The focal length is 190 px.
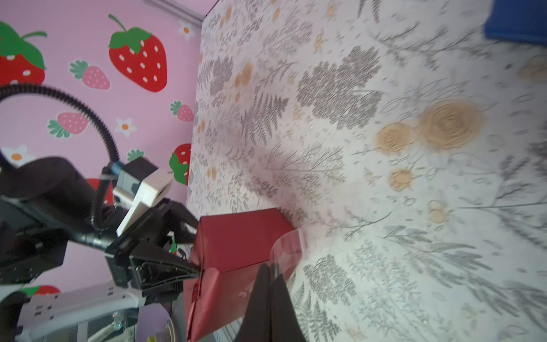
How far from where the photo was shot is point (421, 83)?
0.174 meters

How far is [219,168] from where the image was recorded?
0.517 m

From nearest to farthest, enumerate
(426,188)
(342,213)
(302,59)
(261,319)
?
(261,319), (426,188), (342,213), (302,59)

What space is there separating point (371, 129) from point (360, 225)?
0.100m

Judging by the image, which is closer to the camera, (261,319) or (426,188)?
(261,319)

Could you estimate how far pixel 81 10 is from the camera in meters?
0.554

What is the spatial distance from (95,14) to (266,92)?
63.1 centimetres

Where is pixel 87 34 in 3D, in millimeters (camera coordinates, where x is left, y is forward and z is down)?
(546, 569, -367)

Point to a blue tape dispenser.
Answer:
(514,23)

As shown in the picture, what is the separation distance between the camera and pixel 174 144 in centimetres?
75.9

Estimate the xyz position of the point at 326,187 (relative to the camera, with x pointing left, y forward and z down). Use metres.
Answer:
(-0.072, 0.249, 0.026)

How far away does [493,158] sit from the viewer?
0.455ft

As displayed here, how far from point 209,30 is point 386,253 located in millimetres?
732

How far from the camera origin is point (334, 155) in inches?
9.56

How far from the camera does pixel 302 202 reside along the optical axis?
0.280 meters

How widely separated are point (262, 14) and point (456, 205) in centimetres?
42.8

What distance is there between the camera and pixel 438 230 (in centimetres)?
16.1

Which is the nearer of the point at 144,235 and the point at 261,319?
the point at 261,319
